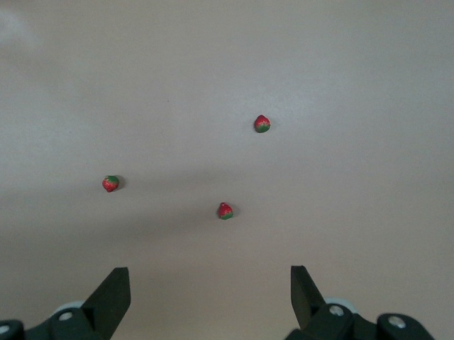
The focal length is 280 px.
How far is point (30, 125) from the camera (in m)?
0.60
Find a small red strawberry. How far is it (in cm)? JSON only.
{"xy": [262, 124], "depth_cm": 57.9}
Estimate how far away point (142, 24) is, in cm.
57.3
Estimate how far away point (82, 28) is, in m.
0.57
